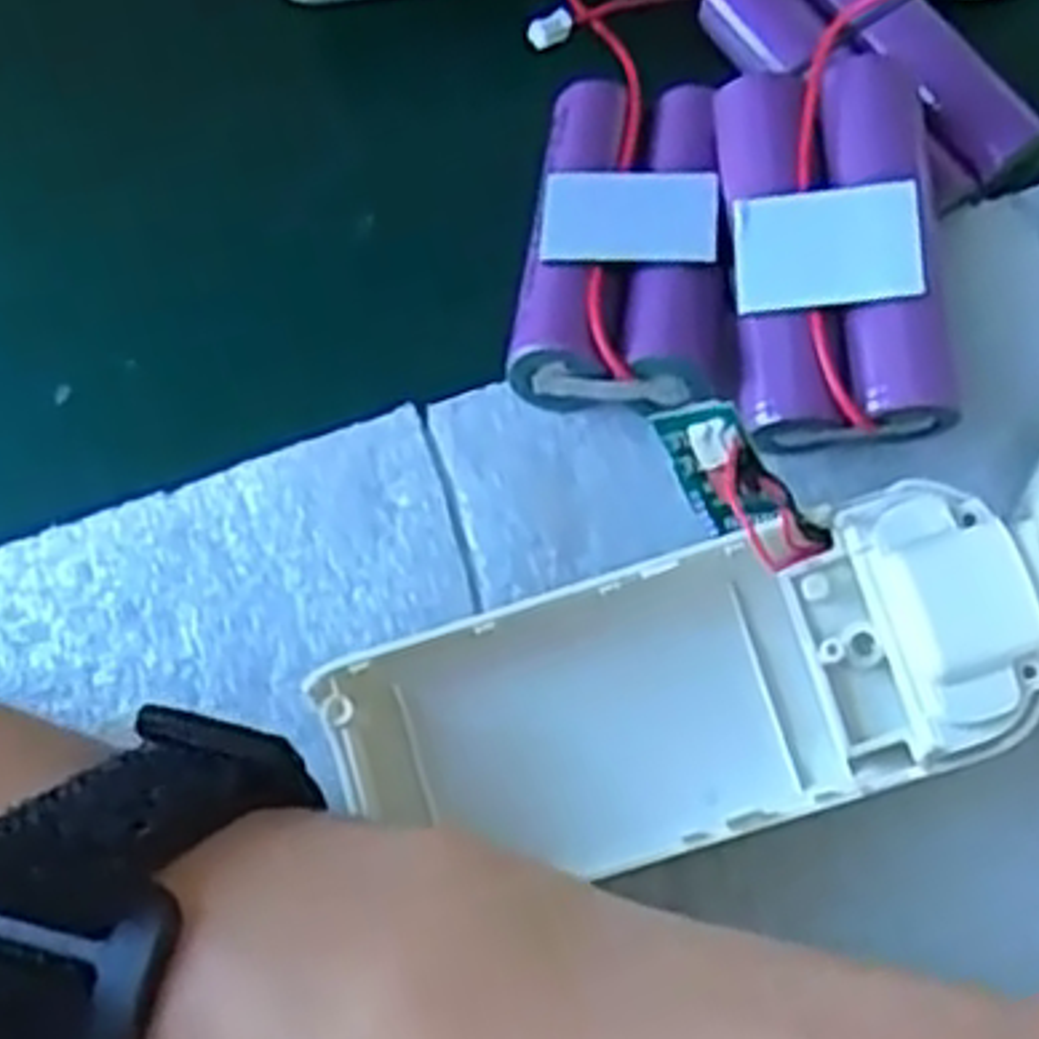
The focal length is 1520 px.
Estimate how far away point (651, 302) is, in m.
0.26
